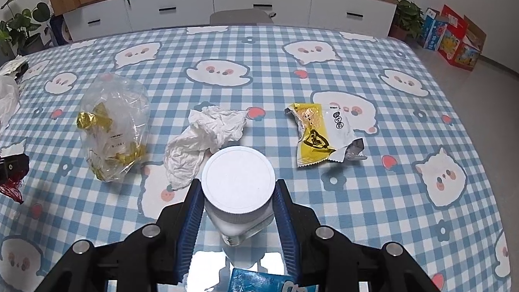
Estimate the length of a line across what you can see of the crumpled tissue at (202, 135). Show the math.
Real size ≈ 10.3 cm
Edge pixels: (165, 171), (230, 110)
Apparent size = sqrt((230 - 165)^2 + (171 - 110)^2) = 89 px
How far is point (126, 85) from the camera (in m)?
0.252
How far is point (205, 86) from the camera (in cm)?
35.2
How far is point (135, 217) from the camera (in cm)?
22.1
